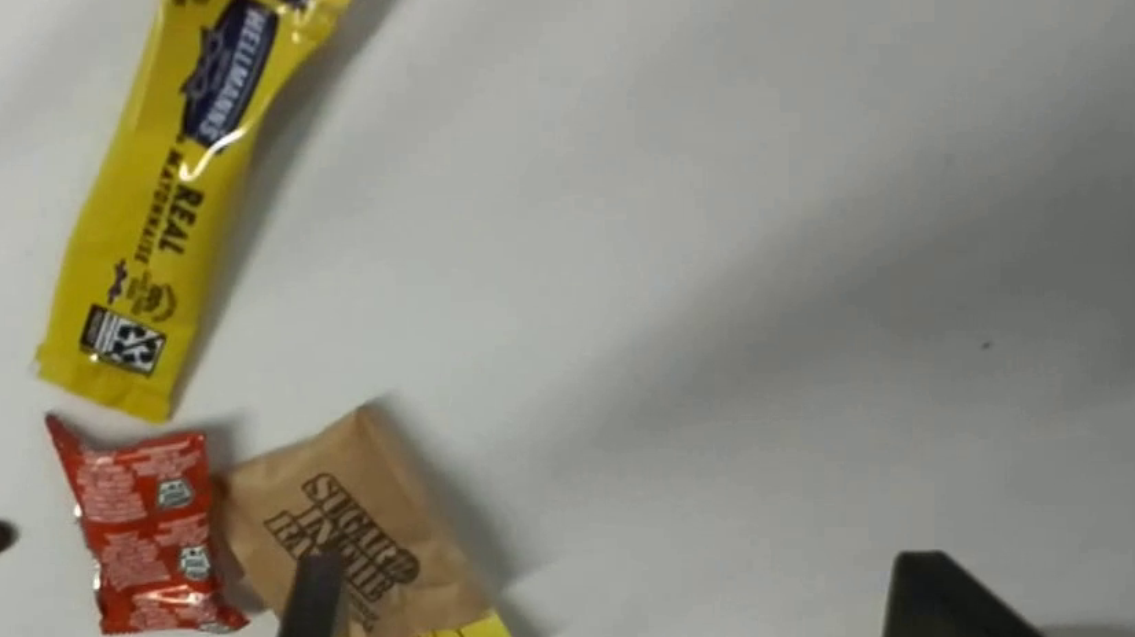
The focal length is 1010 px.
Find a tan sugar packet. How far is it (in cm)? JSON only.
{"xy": [346, 519], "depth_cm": 22.9}
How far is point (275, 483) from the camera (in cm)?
22.7
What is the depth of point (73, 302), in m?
0.200
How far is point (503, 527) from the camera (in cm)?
24.8
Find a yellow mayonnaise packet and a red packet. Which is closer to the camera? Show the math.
Yellow mayonnaise packet: pixel (168, 183), depth ≈ 18.2 cm
Red packet: pixel (154, 547), depth ≈ 23.6 cm
Comparison: 18.2 < 23.6
Closer: yellow mayonnaise packet
